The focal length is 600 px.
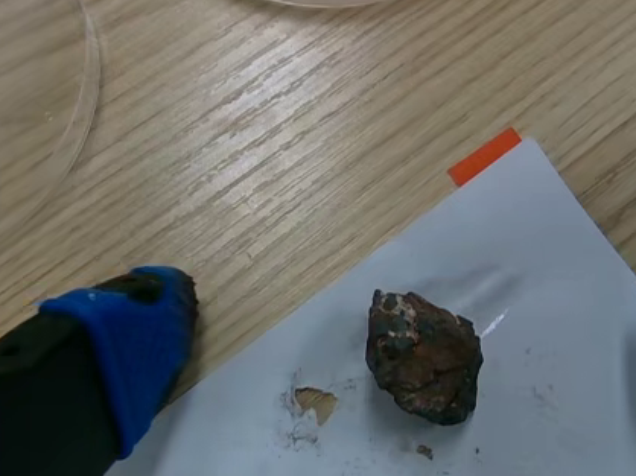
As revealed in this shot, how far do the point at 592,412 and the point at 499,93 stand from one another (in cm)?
7.4

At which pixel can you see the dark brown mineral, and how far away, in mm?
[425, 358], 101 mm

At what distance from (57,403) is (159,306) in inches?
0.93

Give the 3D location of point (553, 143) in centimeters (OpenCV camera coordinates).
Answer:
(5.3, -2.1, 13.4)

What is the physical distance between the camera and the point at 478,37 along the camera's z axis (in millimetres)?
142

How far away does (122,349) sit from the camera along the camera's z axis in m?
0.093

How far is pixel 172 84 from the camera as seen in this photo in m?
0.138

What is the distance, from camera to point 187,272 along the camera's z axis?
0.411 ft

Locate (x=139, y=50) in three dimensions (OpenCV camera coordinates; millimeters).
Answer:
(-39, -41, 140)

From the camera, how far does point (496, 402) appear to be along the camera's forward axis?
0.385ft

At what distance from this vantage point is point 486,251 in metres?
0.126

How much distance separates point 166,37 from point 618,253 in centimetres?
11.1

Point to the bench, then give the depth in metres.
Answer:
[335,130], 0.135 metres

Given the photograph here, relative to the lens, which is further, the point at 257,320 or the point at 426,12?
the point at 426,12

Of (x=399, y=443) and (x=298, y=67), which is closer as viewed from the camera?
(x=399, y=443)

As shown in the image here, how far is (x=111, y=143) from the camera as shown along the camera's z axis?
13.3 centimetres

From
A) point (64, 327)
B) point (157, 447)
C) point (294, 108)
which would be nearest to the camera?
point (64, 327)

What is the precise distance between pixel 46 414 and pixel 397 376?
0.175 feet

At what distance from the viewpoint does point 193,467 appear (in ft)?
0.373
